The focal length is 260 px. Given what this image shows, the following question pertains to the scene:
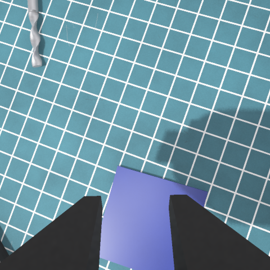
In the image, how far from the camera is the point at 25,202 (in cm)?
21.7

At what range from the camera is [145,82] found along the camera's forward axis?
21.3 cm

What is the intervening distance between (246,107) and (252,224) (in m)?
0.088

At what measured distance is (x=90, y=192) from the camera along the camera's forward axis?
0.692ft

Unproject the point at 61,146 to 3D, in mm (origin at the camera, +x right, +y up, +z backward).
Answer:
(-61, -10, -218)

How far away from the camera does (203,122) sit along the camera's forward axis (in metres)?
0.205

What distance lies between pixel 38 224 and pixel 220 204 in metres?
0.146

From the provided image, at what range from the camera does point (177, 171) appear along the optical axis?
0.204 meters

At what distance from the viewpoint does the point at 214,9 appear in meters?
0.212

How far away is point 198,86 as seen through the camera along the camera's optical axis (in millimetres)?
208

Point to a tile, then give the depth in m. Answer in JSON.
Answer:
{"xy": [141, 220], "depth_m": 0.201}

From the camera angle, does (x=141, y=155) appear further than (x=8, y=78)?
No

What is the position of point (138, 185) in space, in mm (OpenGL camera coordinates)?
(3, -40, -204)

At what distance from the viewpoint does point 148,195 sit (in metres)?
0.202

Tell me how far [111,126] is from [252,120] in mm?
110

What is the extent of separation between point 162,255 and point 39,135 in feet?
0.450
